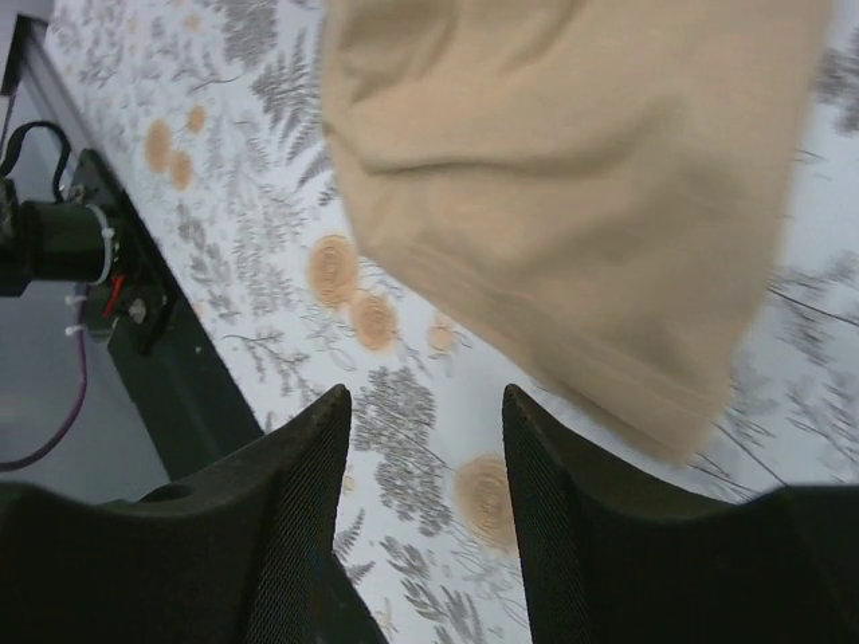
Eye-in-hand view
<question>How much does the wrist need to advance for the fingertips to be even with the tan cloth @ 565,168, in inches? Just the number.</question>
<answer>3.9</answer>
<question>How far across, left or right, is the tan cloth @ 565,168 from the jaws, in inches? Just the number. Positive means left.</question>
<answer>-2.1</answer>
